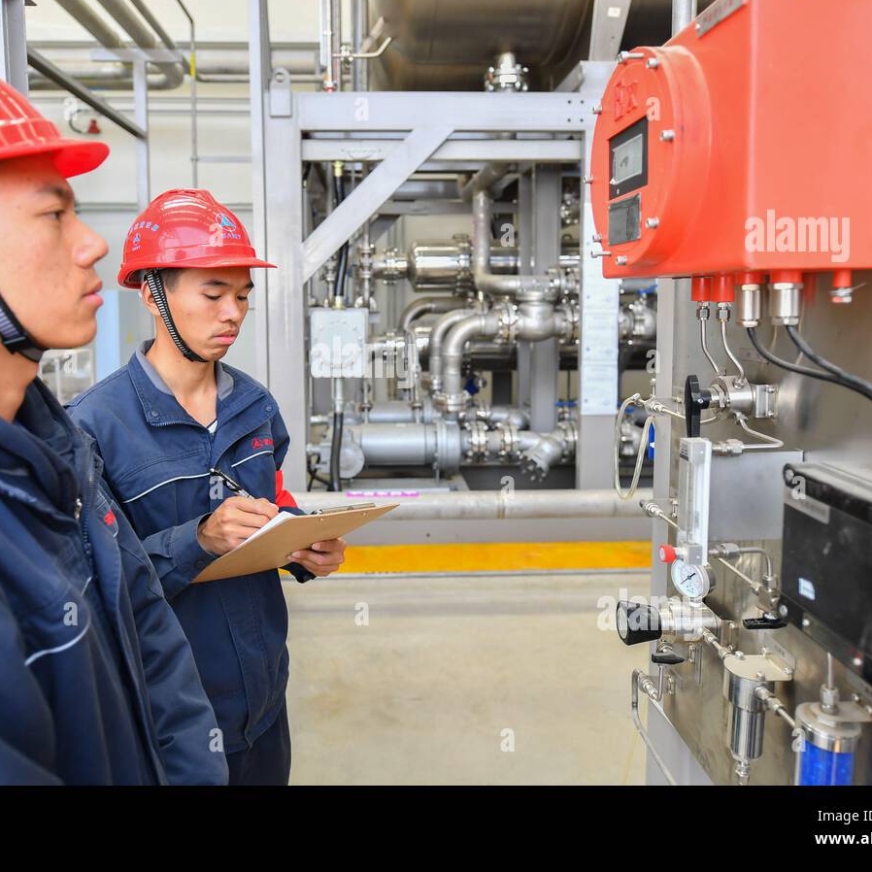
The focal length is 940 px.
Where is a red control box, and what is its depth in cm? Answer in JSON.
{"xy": [768, 132], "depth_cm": 92.9}
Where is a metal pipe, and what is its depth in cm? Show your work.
Location: (493, 503)
Edge pixels: (294, 498), (650, 496)
Size in the image = sqrt((650 - 294)^2 + (498 - 496)^2) = 356 px
Real size: about 115.5 cm
Depth = focal length * real size / size in the image = 940 * 115.5 / 356 = 305.0 cm
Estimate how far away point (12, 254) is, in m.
0.844
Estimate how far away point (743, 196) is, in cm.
94.6
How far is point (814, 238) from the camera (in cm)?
93.5
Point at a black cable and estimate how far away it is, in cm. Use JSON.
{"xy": [863, 385], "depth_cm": 95.0}
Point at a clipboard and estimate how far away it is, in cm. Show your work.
Location: (291, 540)
Edge pixels: (193, 581), (395, 502)
Size in the image = sqrt((395 - 193)^2 + (581 - 502)^2) = 217 px
Real size: about 30.4 cm
Depth = focal length * real size / size in the image = 940 * 30.4 / 217 = 131.7 cm
